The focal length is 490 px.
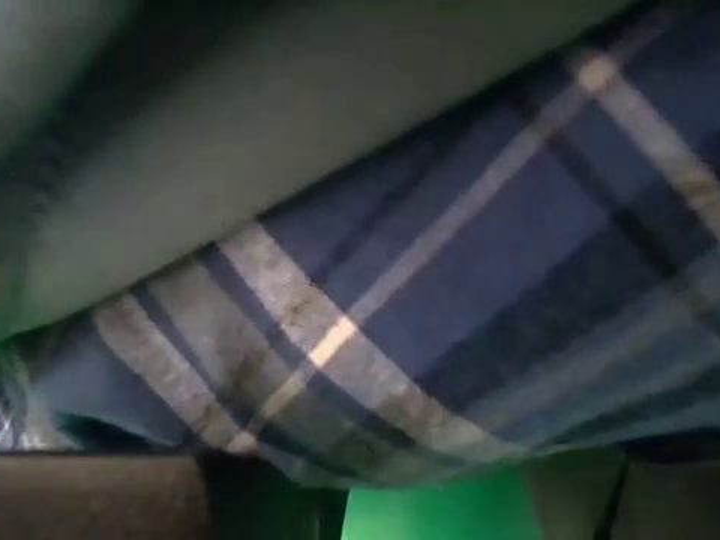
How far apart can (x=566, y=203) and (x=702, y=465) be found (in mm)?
32

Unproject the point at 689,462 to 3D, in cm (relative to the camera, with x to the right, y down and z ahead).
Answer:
(3.6, 2.1, 5.1)

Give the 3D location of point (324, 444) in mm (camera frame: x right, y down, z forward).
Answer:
(-4, 20, 56)

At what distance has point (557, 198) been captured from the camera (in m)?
0.046

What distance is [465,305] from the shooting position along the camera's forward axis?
50mm

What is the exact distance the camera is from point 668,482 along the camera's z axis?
5.3cm

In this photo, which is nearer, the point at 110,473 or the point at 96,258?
the point at 110,473

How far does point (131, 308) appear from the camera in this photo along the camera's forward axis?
63mm

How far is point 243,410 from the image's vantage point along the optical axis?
0.189 feet

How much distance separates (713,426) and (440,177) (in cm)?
4.3

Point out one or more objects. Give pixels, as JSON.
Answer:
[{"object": "blue-white plaid shirt", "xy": [539, 257]}]

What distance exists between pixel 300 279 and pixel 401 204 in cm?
1.4

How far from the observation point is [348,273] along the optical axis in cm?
5.3

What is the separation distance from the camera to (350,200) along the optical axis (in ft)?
0.170

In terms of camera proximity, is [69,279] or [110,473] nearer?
[110,473]

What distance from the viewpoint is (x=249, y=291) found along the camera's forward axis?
0.185ft
